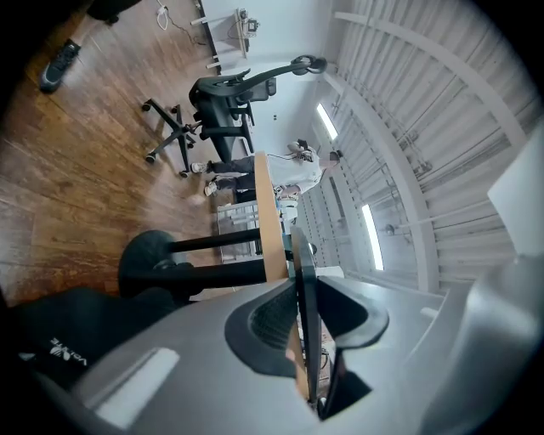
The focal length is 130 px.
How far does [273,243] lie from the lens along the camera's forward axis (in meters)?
0.155

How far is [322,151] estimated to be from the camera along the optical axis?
12.953 ft

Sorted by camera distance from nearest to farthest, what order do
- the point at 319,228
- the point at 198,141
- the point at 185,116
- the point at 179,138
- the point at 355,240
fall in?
the point at 179,138 < the point at 185,116 < the point at 198,141 < the point at 355,240 < the point at 319,228

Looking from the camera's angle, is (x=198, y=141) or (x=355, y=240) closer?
(x=198, y=141)

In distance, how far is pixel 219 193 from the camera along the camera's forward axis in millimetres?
1736

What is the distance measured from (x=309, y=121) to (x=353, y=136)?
2.027 meters

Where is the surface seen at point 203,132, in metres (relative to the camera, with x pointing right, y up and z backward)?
(-0.436, 0.530, -0.653)

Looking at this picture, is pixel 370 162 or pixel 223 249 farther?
pixel 370 162

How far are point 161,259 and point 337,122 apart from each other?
4.516 m

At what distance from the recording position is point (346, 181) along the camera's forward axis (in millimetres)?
3370

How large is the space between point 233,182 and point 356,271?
3.953m

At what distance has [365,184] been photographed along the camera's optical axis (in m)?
2.636

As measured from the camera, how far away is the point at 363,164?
253.0 centimetres

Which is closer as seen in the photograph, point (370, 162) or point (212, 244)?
point (212, 244)

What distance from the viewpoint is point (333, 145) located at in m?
3.482

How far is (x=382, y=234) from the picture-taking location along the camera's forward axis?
7.588 ft

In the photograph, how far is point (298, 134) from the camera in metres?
4.377

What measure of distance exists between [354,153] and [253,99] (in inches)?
102.53

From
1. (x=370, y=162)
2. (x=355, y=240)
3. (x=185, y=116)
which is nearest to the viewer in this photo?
(x=185, y=116)

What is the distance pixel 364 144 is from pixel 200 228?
3.459 meters

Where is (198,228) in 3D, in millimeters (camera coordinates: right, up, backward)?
(-744, -116, -1161)

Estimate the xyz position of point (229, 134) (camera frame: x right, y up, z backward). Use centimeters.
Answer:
(-27.7, 51.2, -69.1)

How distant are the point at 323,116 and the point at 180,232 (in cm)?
368.5
